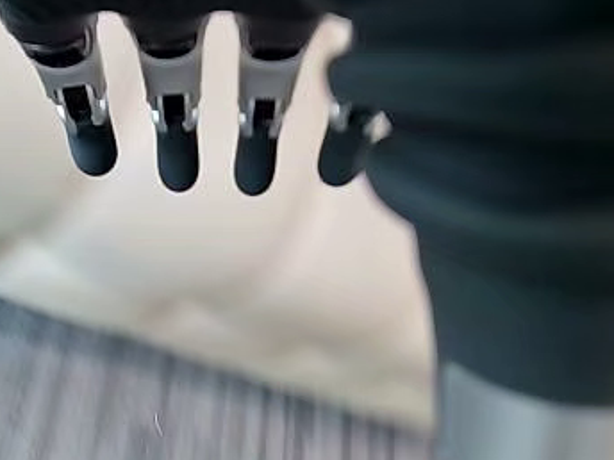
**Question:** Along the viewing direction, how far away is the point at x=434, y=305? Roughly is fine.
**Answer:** 6 cm

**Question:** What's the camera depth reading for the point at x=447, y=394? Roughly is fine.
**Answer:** 7 cm

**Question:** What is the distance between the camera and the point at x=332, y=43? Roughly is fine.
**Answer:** 49 cm

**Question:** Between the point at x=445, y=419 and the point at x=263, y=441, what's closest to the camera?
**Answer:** The point at x=445, y=419

